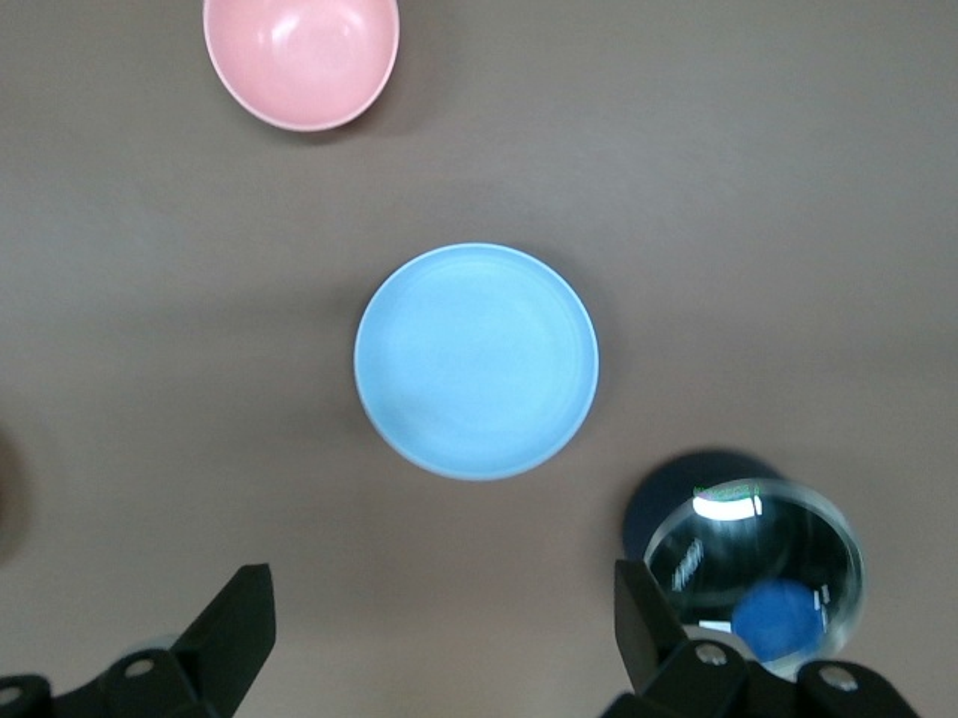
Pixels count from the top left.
### What's the straight-line gap from fingertip to the blue plate located at x=476, y=350?
The fingertips are 0.335 m from the blue plate located at x=476, y=350.

